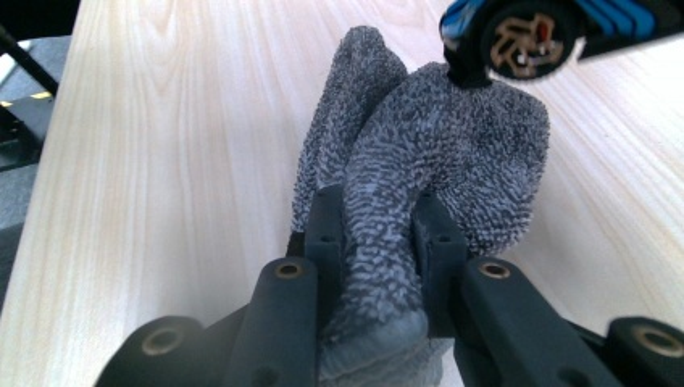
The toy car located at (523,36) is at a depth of 3 in.
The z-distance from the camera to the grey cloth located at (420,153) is 4 in.
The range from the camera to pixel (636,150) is 7 in.
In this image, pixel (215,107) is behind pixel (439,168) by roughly 5 in.
